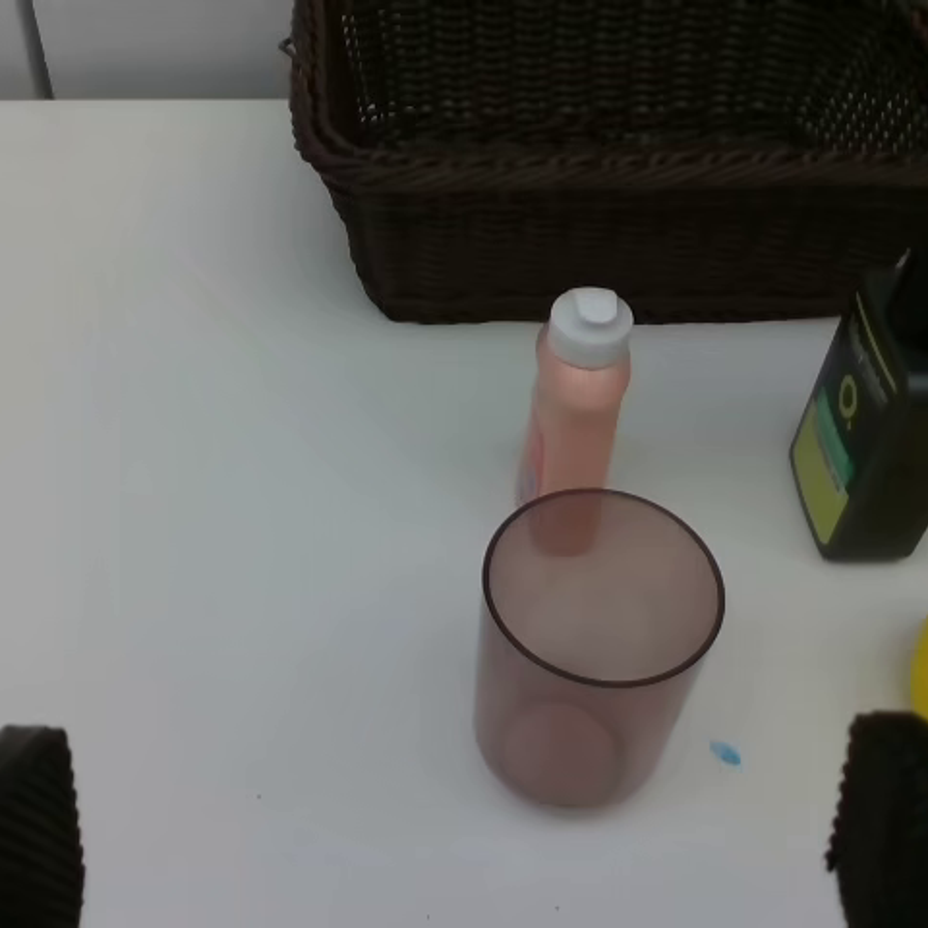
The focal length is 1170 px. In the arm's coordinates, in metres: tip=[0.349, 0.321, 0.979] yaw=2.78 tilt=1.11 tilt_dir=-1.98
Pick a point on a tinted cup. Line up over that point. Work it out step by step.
Tinted cup: pixel (598, 650)
Going straight down, the gripper lands: below the image
Gap right in the image ~ 0.071 m
Gap up in the image ~ 0.141 m
Image right, in the arm's axes = (cos(yaw), sin(yaw)) = (cos(2.78), sin(2.78)) = (-0.935, 0.354)
Image up, in the arm's axes = (-sin(yaw), cos(yaw)) = (-0.354, -0.935)
Move = gap right * image right + gap up * image up = 0.071 * (-0.935, 0.354) + 0.141 * (-0.354, -0.935) = (-0.116, -0.107) m
Target = tip + move = (0.349, 0.321) + (-0.116, -0.107) = (0.233, 0.214) m
Length of the move = sqrt((-0.116)**2 + (-0.107)**2) = 0.158 m
Lined up before moving (within 0.02 m)? 0.158 >= 0.02, so no
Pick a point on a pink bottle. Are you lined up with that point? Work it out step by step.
Pink bottle: pixel (579, 416)
Going straight down, the gripper lands: below the image
Gap right in the image ~ 0.066 m
Gap up in the image ~ 0.218 m
Image right, in the arm's axes = (cos(yaw), sin(yaw)) = (cos(2.78), sin(2.78)) = (-0.935, 0.354)
Image up, in the arm's axes = (-sin(yaw), cos(yaw)) = (-0.354, -0.935)
Move = gap right * image right + gap up * image up = 0.066 * (-0.935, 0.354) + 0.218 * (-0.354, -0.935) = (-0.139, -0.180) m
Target = tip + move = (0.349, 0.321) + (-0.139, -0.180) = (0.210, 0.141) m
Length of the move = sqrt((-0.139)**2 + (-0.180)**2) = 0.227 m
Lined up (within 0.02 m)? 0.227 >= 0.02, so no
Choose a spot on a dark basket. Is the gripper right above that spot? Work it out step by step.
Dark basket: pixel (631, 250)
Going straight down, the gripper lands: below the image
Gap right in the image ~ 0.110 m
Gap up in the image ~ 0.355 m
Image right, in the arm's axes = (cos(yaw), sin(yaw)) = (cos(2.78), sin(2.78)) = (-0.935, 0.354)
Image up, in the arm's axes = (-sin(yaw), cos(yaw)) = (-0.354, -0.935)
Move = gap right * image right + gap up * image up = 0.110 * (-0.935, 0.354) + 0.355 * (-0.354, -0.935) = (-0.229, -0.293) m
Target = tip + move = (0.349, 0.321) + (-0.229, -0.293) = (0.120, 0.028) m
Length of the move = sqrt((-0.229)**2 + (-0.293)**2) = 0.372 m
Lined up (within 0.02 m)? 0.372 >= 0.02, so no
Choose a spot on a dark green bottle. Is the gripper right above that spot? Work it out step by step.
Dark green bottle: pixel (898, 416)
Going straight down, the gripper lands: below the image
Gap right in the image ~ 0.173 m
Gap up in the image ~ 0.214 m
Image right, in the arm's axes = (cos(yaw), sin(yaw)) = (cos(2.78), sin(2.78)) = (-0.935, 0.354)
Image up, in the arm's axes = (-sin(yaw), cos(yaw)) = (-0.354, -0.935)
Move = gap right * image right + gap up * image up = 0.173 * (-0.935, 0.354) + 0.214 * (-0.354, -0.935) = (-0.238, -0.139) m
Target = tip + move = (0.349, 0.321) + (-0.238, -0.139) = (0.111, 0.182) m
Length of the move = sqrt((-0.238)**2 + (-0.139)**2) = 0.276 m
Lined up (within 0.02 m)? 0.276 >= 0.02, so no
